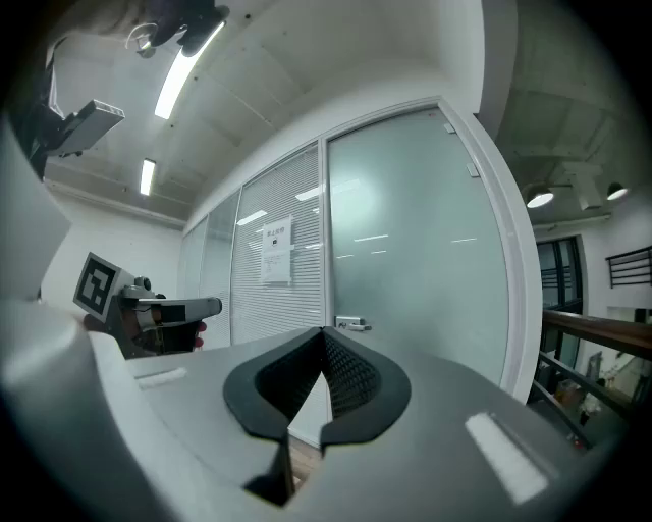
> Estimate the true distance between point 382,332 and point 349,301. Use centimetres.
22.6 cm
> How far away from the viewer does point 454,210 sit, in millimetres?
563 mm
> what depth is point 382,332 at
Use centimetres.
66.6 cm
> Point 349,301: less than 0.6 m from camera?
Nope
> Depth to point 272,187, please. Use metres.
1.254 m
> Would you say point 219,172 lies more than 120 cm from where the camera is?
Yep
